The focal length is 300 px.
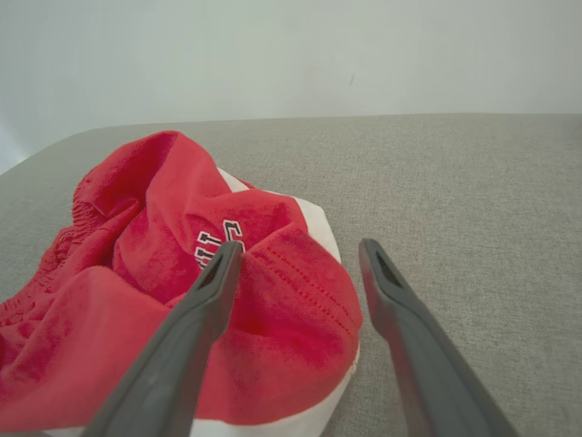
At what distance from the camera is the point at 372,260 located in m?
0.097

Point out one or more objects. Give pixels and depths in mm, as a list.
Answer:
- shorts (164, 280): 165 mm

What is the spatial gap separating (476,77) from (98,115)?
34.45 inches

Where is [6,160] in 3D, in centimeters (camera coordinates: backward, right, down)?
(-106.8, -98.9, -20.1)

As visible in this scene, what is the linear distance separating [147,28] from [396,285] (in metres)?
0.748

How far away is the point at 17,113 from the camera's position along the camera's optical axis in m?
0.917

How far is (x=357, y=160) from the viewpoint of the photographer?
0.967 ft

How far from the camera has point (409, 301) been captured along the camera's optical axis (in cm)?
7.8

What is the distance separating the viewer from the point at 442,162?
26.6 cm

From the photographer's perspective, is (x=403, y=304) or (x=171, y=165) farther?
(x=171, y=165)

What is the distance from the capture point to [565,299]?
148 millimetres

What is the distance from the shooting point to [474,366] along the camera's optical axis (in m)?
0.134

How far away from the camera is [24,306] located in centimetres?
19.5

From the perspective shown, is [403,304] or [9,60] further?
[9,60]

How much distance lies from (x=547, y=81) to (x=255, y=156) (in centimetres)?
48.9

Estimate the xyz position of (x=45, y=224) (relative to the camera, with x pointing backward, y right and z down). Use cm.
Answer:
(-31.4, -25.3, 0.6)

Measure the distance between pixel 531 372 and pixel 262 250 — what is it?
142 mm
